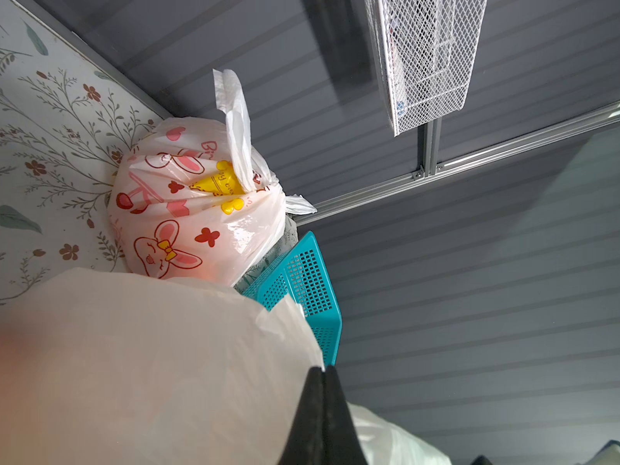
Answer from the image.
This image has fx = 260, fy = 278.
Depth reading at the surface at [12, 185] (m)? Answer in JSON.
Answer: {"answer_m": 0.244}
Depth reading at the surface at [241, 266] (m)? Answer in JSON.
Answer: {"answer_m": 0.331}
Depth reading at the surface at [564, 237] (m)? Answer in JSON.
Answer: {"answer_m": 0.621}
